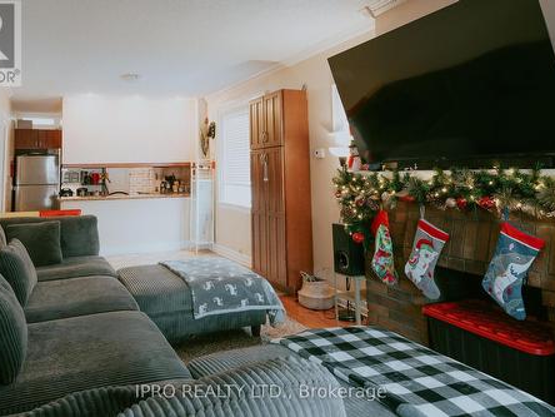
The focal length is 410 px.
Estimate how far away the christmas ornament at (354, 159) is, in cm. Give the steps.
Endpoints: (352, 143), (355, 171)
Real span ≈ 22.9 cm
Span in pixels = √((355 − 352)² + (171 − 143)²) = 28 px
Distance = focal length × real span ÷ span in pixels = 410 × 22.9 ÷ 28 = 335.3 cm
